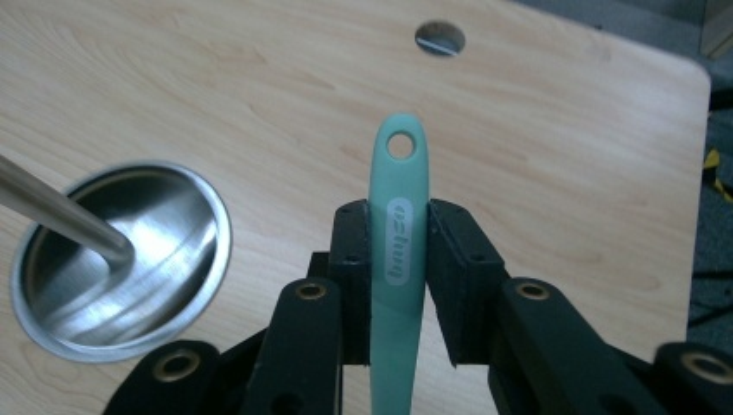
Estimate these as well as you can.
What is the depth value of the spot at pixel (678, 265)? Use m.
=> The depth is 0.277 m.
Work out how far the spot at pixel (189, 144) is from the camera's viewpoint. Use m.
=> Roughly 0.307 m from the viewpoint.
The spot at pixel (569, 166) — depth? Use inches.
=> 12.2 in or so.
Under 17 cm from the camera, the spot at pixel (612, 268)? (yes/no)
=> no
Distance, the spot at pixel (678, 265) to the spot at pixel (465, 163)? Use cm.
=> Best guess: 17.3 cm.
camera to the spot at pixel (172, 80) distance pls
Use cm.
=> Roughly 33.4 cm from the viewpoint.
